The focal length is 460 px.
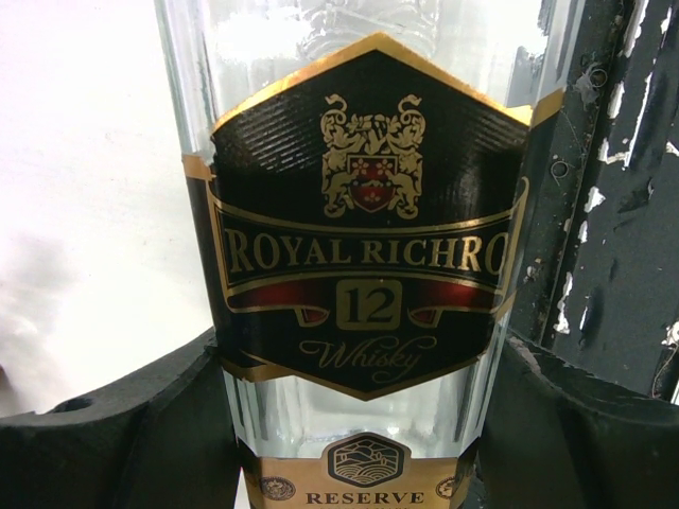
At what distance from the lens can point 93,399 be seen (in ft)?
0.262

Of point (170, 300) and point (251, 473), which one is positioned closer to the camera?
point (251, 473)

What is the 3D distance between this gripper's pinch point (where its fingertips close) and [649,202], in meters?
0.108

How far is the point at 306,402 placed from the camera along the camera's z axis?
97mm

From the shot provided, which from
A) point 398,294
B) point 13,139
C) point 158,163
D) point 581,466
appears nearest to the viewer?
point 581,466

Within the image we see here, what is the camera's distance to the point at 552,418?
2.82 inches

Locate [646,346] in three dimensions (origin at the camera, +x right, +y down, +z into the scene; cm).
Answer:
(11.6, 3.5, 16.5)

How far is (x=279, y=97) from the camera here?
2.63 inches

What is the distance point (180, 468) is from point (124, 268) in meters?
0.176

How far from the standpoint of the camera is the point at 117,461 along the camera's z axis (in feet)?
0.200

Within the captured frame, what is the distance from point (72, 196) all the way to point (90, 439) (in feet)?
0.698

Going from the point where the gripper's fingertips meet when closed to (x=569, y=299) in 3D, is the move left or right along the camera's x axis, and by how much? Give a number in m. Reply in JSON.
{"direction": "right", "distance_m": 0.081}

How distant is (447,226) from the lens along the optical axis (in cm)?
7.5

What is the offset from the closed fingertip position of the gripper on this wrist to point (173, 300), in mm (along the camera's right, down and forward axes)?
(-89, 4, 82)

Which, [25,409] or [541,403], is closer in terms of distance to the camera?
[541,403]

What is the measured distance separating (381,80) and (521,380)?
0.061 m

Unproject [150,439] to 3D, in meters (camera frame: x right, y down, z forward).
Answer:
(-0.028, 0.028, 0.070)

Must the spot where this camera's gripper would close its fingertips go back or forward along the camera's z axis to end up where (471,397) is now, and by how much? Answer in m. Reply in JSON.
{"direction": "back", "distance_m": 0.051}

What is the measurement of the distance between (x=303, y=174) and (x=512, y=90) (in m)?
0.033

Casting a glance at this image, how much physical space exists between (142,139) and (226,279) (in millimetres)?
157

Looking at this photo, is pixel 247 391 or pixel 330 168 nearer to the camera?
pixel 330 168

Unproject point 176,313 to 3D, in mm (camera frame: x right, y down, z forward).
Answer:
(-80, 29, 232)

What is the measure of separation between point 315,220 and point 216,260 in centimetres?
2.1

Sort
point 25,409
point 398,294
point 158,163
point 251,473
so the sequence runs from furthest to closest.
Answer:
point 25,409 > point 158,163 > point 251,473 > point 398,294

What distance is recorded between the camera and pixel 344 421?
100 mm

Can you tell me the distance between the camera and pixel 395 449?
0.104 metres

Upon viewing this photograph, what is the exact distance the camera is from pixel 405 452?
104 millimetres
